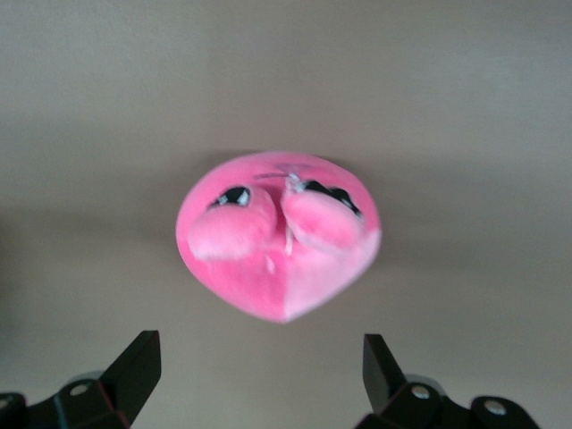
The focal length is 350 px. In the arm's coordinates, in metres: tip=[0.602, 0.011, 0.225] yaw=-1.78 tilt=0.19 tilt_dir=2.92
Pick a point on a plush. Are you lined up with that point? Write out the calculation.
Plush: at (297, 250)
Where the gripper would land: (272, 260)
Error right in the picture ≈ 0.019 m
Error up in the picture ≈ 0.009 m
Picture right, in the arm's axes = (cos(yaw), sin(yaw)) = (cos(-1.78), sin(-1.78)) = (-0.208, -0.978)
Picture up, in the arm's axes = (-sin(yaw), cos(yaw)) = (0.978, -0.208)
Move = error right × picture right + error up × picture up = 0.019 × (-0.208, -0.978) + 0.009 × (0.978, -0.208) = (0.005, -0.020) m
Target = tip + move = (0.602, 0.011) + (0.005, -0.020) = (0.607, -0.009) m
Length of the move = √(0.005² + (-0.020)²) = 0.021 m
Lined up (within 0.02 m)? 0.021 ≥ 0.02, so no
